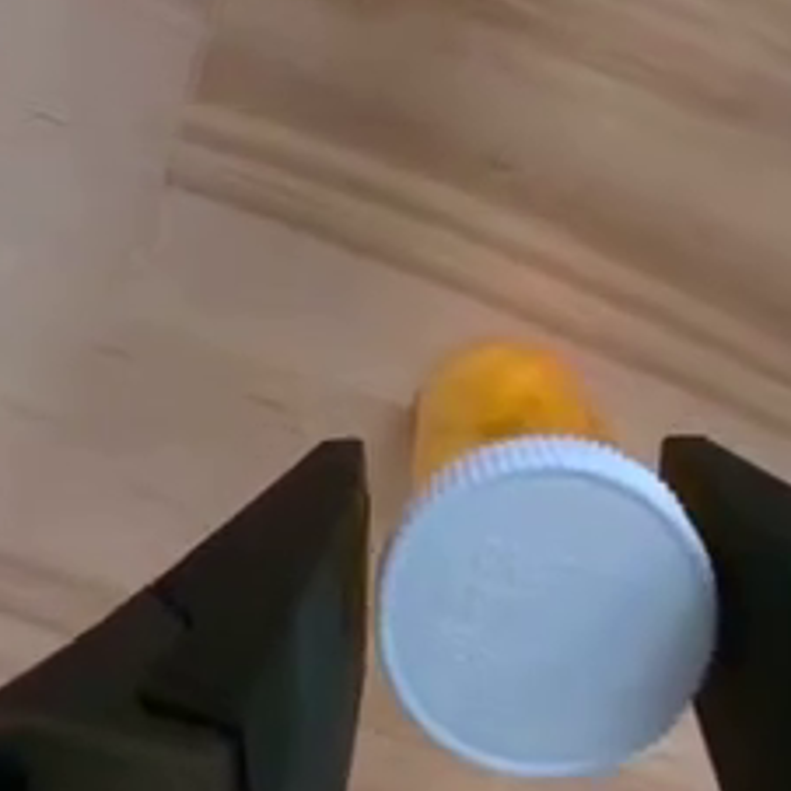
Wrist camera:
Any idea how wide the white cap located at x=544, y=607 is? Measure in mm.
25mm
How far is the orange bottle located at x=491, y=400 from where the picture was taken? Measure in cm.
13.4cm
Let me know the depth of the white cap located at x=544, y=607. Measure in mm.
85mm
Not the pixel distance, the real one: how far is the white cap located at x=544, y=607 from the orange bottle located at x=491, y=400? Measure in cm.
5.0cm
